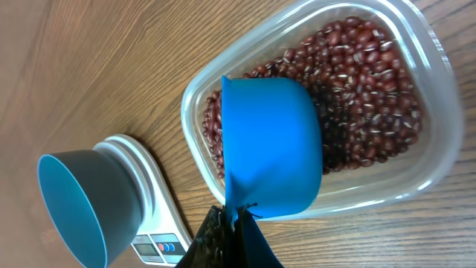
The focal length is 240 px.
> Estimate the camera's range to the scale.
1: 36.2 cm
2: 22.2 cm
1
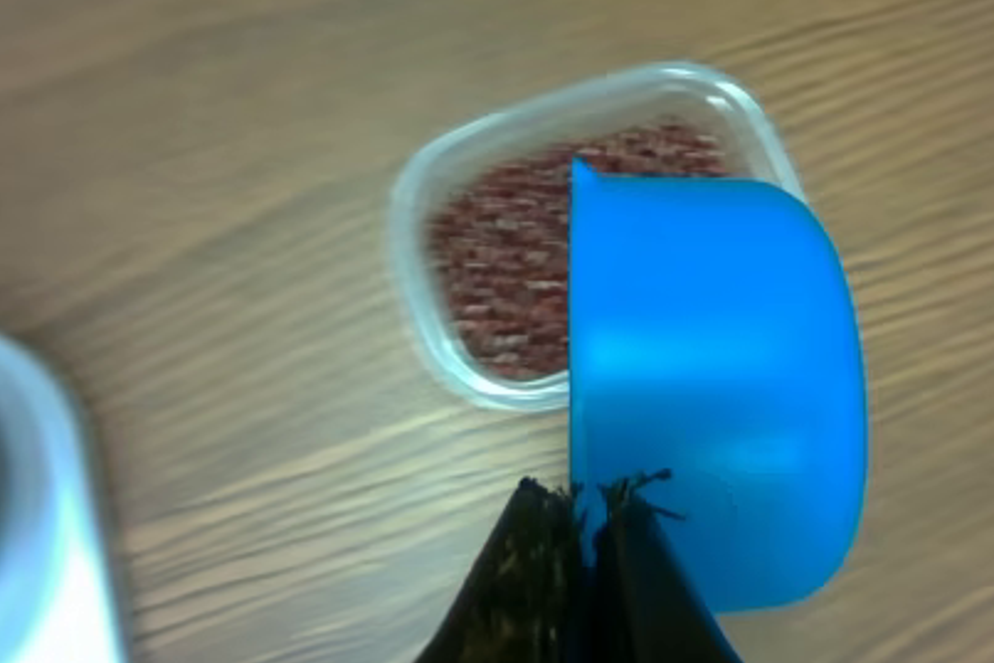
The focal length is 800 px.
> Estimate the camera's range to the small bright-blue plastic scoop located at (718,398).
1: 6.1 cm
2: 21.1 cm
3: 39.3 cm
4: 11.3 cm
4
